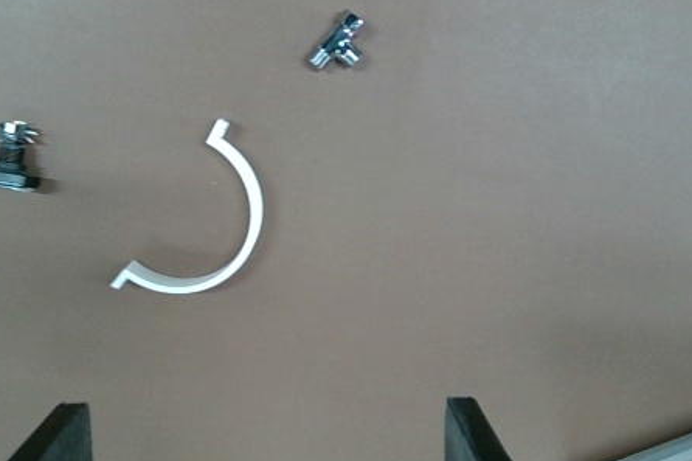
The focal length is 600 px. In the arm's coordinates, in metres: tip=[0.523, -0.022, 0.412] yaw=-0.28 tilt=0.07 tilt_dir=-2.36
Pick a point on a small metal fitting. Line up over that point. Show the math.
Small metal fitting: at (337, 47)
Spot straight below the gripper: (313, 185)
Error right in the image ~ 0.025 m
Error up in the image ~ 0.129 m
Image right, in the arm's axes = (cos(yaw), sin(yaw)) = (cos(-0.28), sin(-0.28)) = (0.961, -0.276)
Image up, in the arm's axes = (-sin(yaw), cos(yaw)) = (0.276, 0.961)
Move = error right * image right + error up * image up = 0.025 * (0.961, -0.276) + 0.129 * (0.276, 0.961) = (0.060, 0.117) m
Target = tip + move = (0.523, -0.022) + (0.060, 0.117) = (0.583, 0.095) m
Distance to move = sqrt(0.060**2 + 0.117**2) = 0.131 m
Already lined up (within 0.02 m)? 0.131 >= 0.02, so no
